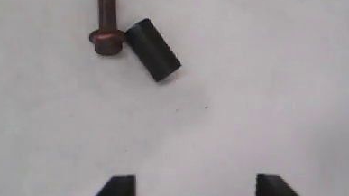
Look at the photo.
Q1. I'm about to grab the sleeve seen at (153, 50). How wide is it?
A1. 18 mm, roughly.

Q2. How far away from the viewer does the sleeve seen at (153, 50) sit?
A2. The depth is 257 mm.

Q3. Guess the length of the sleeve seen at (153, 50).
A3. Best guess, 35 mm.

